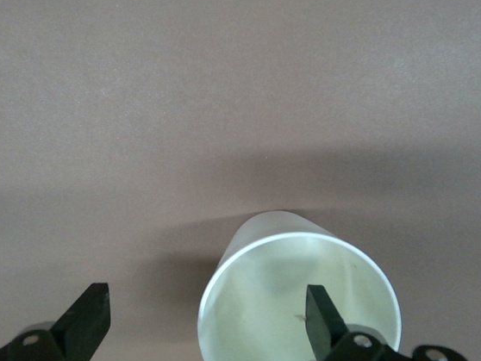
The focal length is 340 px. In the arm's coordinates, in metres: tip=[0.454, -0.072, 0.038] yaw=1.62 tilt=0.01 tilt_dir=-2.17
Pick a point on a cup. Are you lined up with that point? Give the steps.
Cup: at (252, 332)
Where the gripper would land: (207, 303)
Error right in the picture: about 0.022 m
Error up in the picture: about -0.019 m
Picture right, in the arm's axes = (cos(yaw), sin(yaw)) = (cos(1.62), sin(1.62)) = (-0.049, 0.999)
Picture up, in the arm's axes = (-sin(yaw), cos(yaw)) = (-0.999, -0.049)
Move = error right * picture right + error up * picture up = 0.022 * (-0.049, 0.999) + (-0.019) * (-0.999, -0.049) = (0.018, 0.023) m
New position = tip + move = (0.454, -0.072) + (0.018, 0.023) = (0.472, -0.049) m
Length of the move = sqrt(0.018^2 + 0.023^2) = 0.029 m
Lined up (within 0.02 m)? 0.029 >= 0.02, so no
